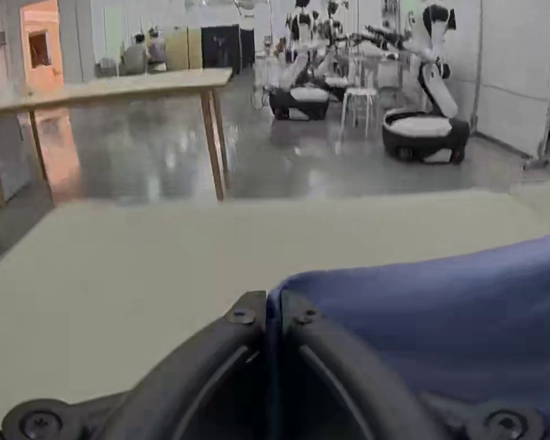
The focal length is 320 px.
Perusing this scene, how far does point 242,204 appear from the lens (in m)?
1.000

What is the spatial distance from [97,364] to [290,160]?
2321 mm

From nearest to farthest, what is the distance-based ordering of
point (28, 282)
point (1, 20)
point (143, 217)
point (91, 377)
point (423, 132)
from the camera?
point (91, 377)
point (28, 282)
point (143, 217)
point (423, 132)
point (1, 20)

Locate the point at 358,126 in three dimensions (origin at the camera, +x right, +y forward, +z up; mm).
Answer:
(937, 3389, 1009)

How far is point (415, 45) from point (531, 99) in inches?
51.73

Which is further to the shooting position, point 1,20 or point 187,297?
point 1,20

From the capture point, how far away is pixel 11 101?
1.495 metres

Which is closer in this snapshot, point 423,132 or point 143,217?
point 143,217

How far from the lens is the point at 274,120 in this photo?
3840 millimetres

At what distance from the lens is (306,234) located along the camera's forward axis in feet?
2.808

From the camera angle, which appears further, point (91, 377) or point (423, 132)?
point (423, 132)

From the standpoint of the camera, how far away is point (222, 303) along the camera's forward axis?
644 millimetres

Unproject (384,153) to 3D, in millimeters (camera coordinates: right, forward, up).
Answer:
(945, 2651, 546)

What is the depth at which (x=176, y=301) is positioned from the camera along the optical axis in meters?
0.644

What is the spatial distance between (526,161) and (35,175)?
4.418m

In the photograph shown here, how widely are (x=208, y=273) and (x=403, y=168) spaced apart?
6.789ft

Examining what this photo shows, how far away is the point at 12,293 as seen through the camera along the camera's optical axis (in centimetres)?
61.0

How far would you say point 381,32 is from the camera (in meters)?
1.894

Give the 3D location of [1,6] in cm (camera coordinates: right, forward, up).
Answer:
(-598.5, 418.0, 419.1)

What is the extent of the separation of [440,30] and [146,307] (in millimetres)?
2441

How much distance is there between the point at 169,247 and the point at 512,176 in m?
2.505

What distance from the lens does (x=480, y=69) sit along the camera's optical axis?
2.667 m

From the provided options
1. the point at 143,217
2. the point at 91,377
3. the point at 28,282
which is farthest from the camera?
the point at 143,217
